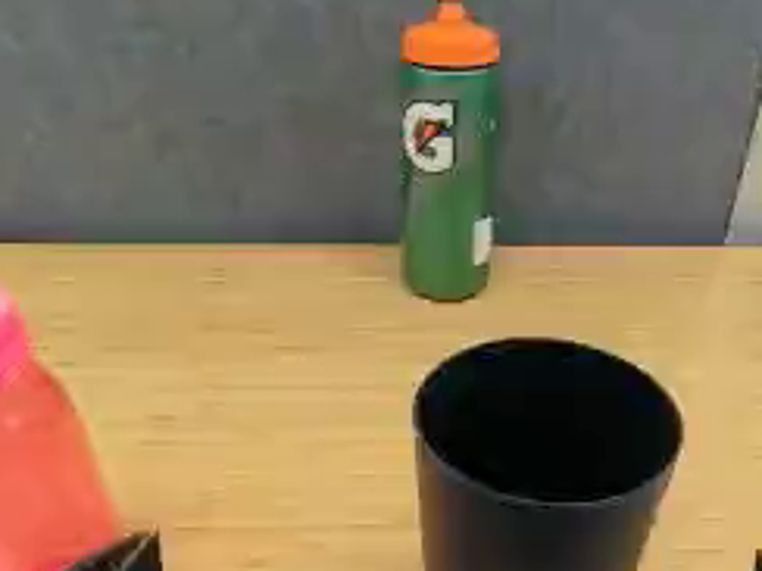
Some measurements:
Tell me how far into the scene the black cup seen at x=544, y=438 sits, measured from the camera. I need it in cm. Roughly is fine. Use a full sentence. Relative to the camera, the black cup seen at x=544, y=438 sits at a depth of 30 centimetres.
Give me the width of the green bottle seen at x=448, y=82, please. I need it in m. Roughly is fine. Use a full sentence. The green bottle seen at x=448, y=82 has a width of 0.06 metres.
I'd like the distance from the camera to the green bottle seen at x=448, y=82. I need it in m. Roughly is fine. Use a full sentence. Looking through the camera, the green bottle seen at x=448, y=82 is about 0.52 metres away.
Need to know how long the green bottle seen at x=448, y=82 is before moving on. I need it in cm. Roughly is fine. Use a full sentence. The longest side of the green bottle seen at x=448, y=82 is approximately 22 centimetres.
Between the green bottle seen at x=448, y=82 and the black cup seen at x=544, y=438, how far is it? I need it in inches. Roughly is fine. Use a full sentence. distance from the black cup seen at x=544, y=438 to the green bottle seen at x=448, y=82 is roughly 13 inches
